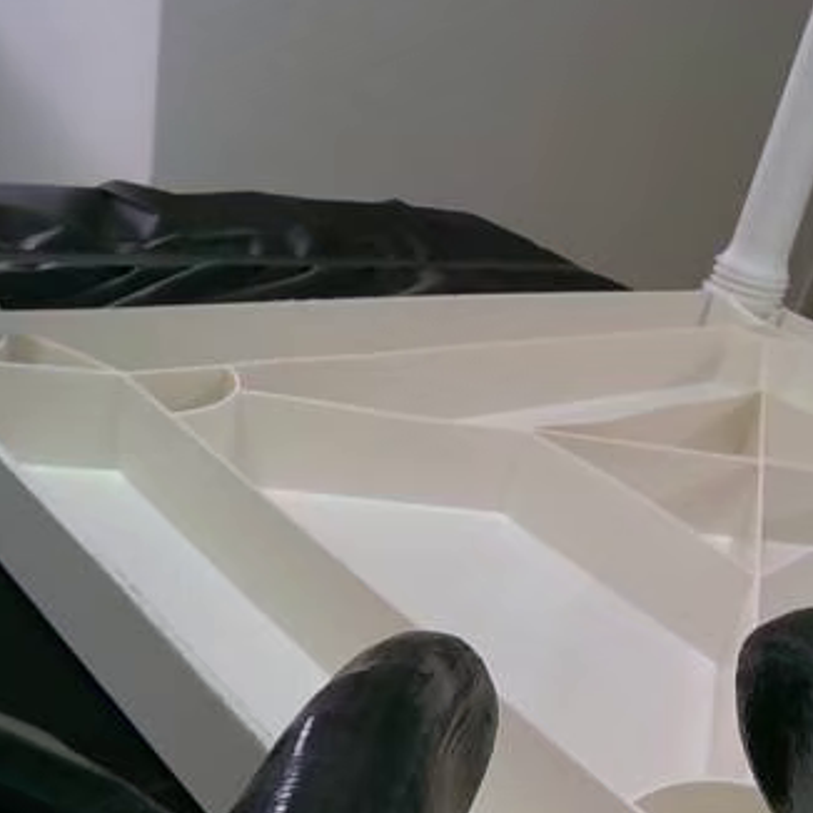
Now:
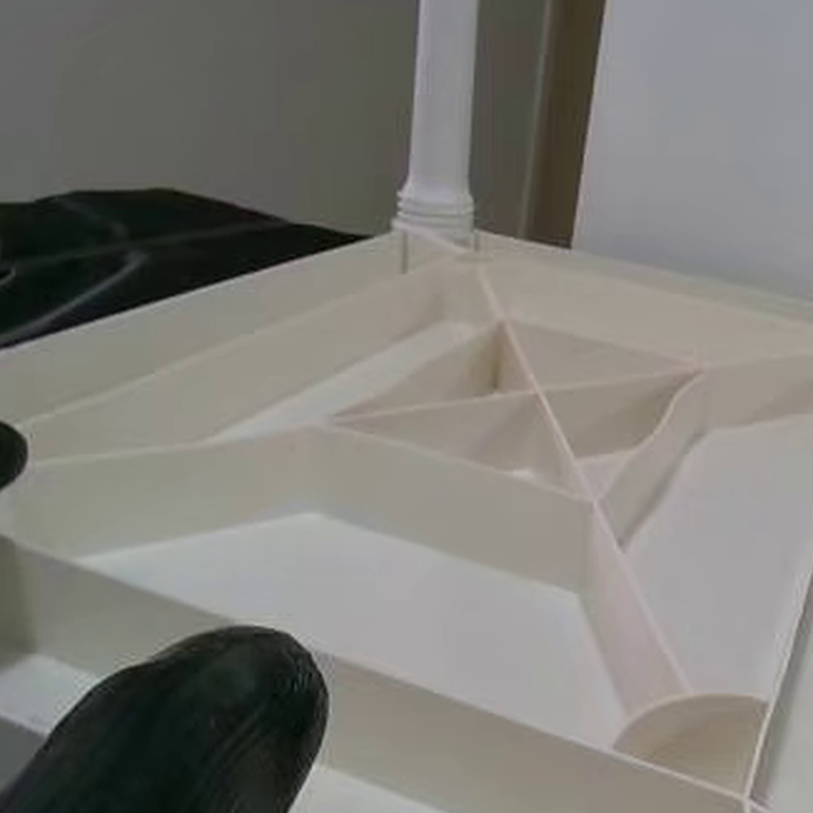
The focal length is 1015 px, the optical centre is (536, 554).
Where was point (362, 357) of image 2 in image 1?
[616, 412]
